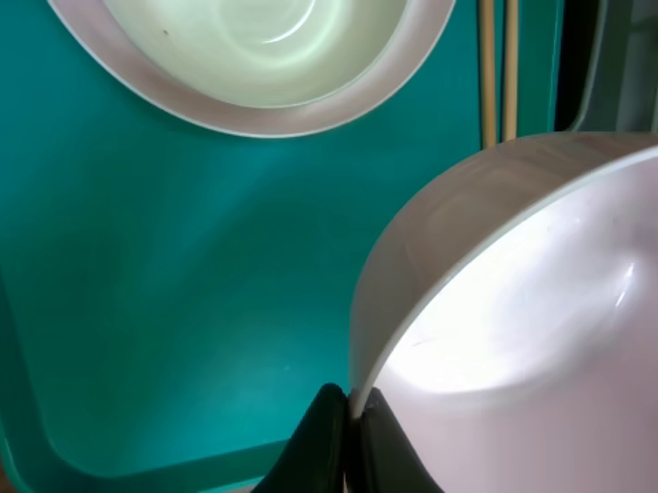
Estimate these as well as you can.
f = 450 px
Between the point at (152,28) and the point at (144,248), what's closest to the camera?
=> The point at (152,28).
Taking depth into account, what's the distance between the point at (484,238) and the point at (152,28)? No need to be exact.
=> 18cm.
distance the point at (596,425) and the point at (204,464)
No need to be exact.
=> 21cm.
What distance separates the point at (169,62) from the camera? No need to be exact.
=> 19cm.
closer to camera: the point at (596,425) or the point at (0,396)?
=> The point at (596,425).
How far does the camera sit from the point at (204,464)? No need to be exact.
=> 26cm.
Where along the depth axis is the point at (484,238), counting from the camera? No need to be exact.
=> 7cm.
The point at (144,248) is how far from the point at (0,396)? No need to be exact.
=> 9cm.
